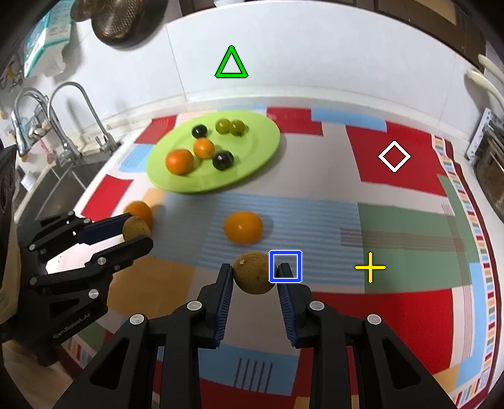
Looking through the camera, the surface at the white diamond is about twenty-five centimetres away.
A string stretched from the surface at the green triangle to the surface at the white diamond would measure thirty-four centimetres.
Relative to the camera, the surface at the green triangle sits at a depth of thirty centimetres.
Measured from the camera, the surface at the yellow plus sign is sixteen centimetres away.
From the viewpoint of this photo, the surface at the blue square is eleven centimetres away.
